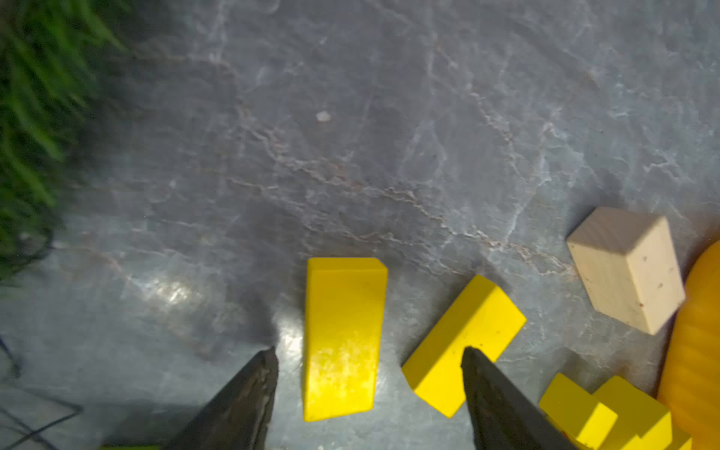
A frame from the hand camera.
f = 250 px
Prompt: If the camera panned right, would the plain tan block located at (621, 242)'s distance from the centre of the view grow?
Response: no

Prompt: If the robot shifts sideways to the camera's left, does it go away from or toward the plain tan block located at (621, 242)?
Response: away from

